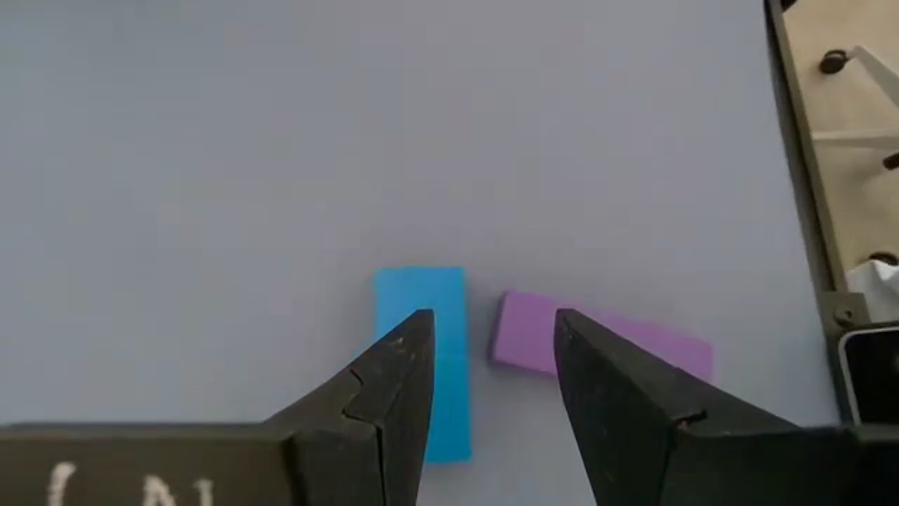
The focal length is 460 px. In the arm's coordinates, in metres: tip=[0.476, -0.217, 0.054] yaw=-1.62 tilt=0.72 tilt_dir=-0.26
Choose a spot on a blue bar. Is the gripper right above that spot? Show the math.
Blue bar: pixel (448, 352)
Where the gripper would land: (468, 355)
Gap right in the picture ≈ -0.006 m
Gap up in the picture ≈ 0.001 m
Picture right, in the arm's axes = (cos(yaw), sin(yaw)) = (cos(-1.62), sin(-1.62)) = (-0.049, -0.999)
Picture up, in the arm's axes = (-sin(yaw), cos(yaw)) = (0.999, -0.049)
Move = gap right · picture right + gap up · picture up = -0.006 · (-0.049, -0.999) + 0.001 · (0.999, -0.049) = (0.001, 0.006) m
New position = tip + move = (0.476, -0.217) + (0.001, 0.006) = (0.477, -0.211) m
Distance to move = √(0.001² + 0.006²) = 0.006 m
Lined up (within 0.02 m)? 0.006 < 0.02, so yes
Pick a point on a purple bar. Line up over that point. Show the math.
Purple bar: pixel (531, 332)
Where the gripper would land: (468, 355)
Gap right in the picture ≈ 0.020 m
Gap up in the picture ≈ 0.007 m
Picture right, in the arm's axes = (cos(yaw), sin(yaw)) = (cos(-1.62), sin(-1.62)) = (-0.049, -0.999)
Picture up, in the arm's axes = (-sin(yaw), cos(yaw)) = (0.999, -0.049)
Move = gap right · picture right + gap up · picture up = 0.020 · (-0.049, -0.999) + 0.007 · (0.999, -0.049) = (0.006, -0.020) m
New position = tip + move = (0.476, -0.217) + (0.006, -0.020) = (0.482, -0.237) m
Distance to move = √(0.006² + (-0.020)²) = 0.021 m
Already lined up (within 0.02 m)? 0.021 ≥ 0.02, so no
